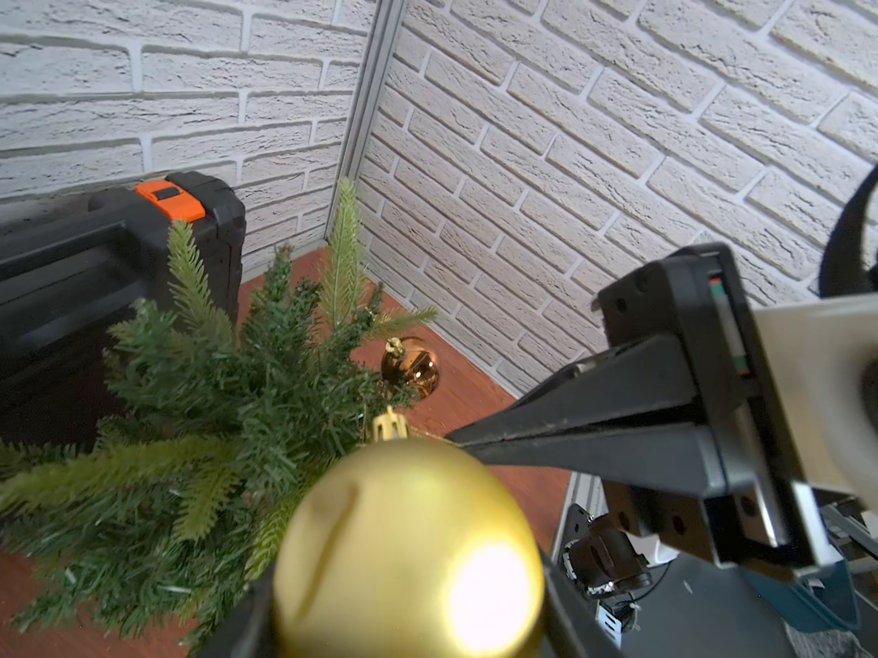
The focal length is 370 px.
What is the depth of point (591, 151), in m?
0.59
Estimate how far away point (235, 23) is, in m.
0.47
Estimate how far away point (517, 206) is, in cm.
69.5
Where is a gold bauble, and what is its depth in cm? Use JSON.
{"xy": [410, 572], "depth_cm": 6.4}
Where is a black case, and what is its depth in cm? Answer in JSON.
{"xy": [4, 309], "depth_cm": 27.7}
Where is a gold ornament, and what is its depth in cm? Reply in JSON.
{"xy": [410, 366], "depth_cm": 26.8}
